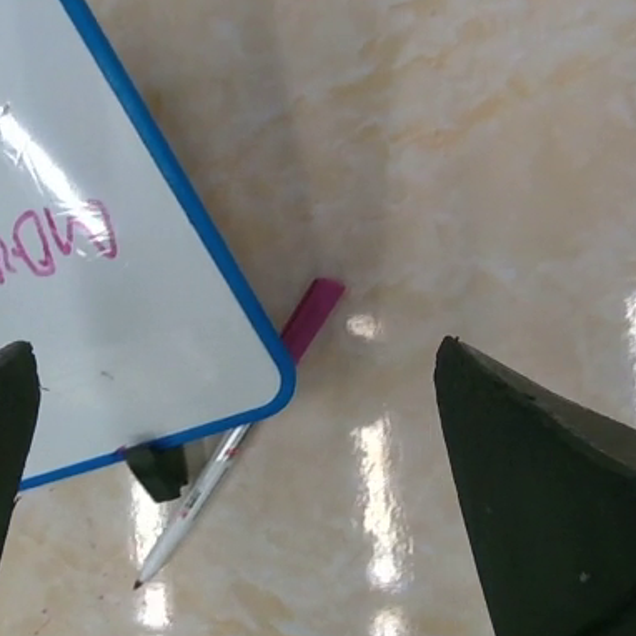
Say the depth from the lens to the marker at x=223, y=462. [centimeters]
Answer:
It's 29.8 cm away.
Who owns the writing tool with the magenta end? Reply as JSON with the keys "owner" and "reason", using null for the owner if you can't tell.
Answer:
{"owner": null, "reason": "The photo doesn't show who it belongs to."}
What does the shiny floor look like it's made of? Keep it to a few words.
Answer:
Polished marble or glossy tile
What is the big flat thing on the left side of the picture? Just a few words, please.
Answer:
A whiteboard with a blue frame
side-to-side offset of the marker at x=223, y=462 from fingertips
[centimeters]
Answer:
1.1 cm to the left or so.
